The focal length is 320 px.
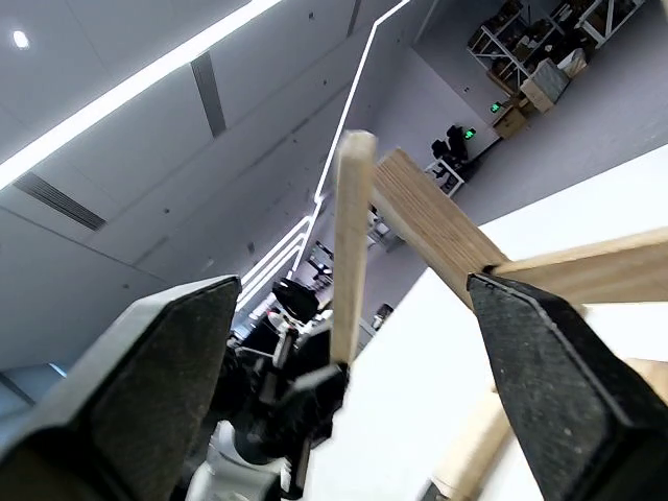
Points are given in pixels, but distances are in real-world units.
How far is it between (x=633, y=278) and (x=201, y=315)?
0.138 m

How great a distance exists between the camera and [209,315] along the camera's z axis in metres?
0.081

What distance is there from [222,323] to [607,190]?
505mm

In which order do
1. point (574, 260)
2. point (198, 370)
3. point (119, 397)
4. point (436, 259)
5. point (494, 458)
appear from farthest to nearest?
point (494, 458) > point (436, 259) > point (574, 260) > point (198, 370) > point (119, 397)

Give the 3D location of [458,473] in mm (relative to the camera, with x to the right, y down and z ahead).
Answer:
(98, 174, 266)

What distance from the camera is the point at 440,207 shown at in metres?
0.196

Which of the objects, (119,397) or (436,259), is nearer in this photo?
(119,397)

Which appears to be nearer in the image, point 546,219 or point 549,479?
point 549,479

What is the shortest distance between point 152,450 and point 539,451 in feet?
0.256

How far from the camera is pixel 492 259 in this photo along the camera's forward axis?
188 mm

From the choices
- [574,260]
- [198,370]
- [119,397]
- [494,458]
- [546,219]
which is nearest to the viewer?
[119,397]

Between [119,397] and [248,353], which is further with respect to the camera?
[248,353]

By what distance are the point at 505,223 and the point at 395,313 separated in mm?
321

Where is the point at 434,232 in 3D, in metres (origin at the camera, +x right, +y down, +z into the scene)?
(0.057, -0.020, 0.192)

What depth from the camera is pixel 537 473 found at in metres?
0.067

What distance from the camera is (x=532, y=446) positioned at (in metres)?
0.068

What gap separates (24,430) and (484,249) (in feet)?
0.650

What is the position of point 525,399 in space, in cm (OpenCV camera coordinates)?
(4.1, 2.9, 7.0)

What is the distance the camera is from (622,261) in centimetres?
10.8

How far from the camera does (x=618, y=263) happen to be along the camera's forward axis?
109mm

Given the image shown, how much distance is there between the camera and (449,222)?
0.635ft

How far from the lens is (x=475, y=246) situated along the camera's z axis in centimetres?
19.0

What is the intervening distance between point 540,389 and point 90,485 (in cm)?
8.5
